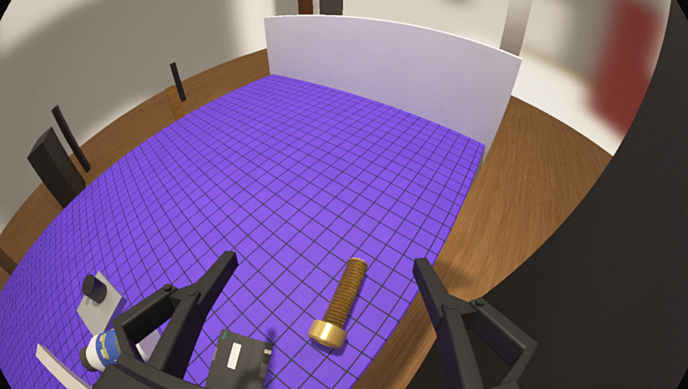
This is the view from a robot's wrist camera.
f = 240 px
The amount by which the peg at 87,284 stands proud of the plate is 2.5 cm.
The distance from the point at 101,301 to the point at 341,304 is 29.5 cm.
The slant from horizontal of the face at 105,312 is 0°.
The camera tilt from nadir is 43°.
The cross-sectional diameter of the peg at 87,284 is 2.9 cm.
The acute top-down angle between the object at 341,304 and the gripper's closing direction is 69°.
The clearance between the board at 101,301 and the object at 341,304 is 22.8 cm.
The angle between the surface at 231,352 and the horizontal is 0°.
